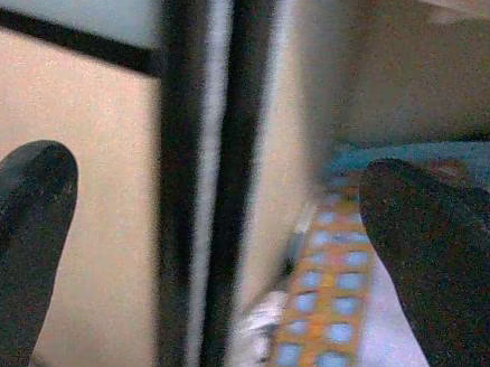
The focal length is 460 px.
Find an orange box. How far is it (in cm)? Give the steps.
Pixel: (322, 320)
Edge pixels: (288, 286), (368, 298)
Span in pixels = √((368 − 288)² + (298 − 286)²) = 81 px
Physical span ≈ 10.8 cm
Depth = focal length × physical span / span in pixels = 460 × 10.8 / 81 = 61.3 cm
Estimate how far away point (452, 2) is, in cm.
47.0
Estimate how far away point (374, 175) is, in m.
0.10
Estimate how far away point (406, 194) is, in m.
0.09
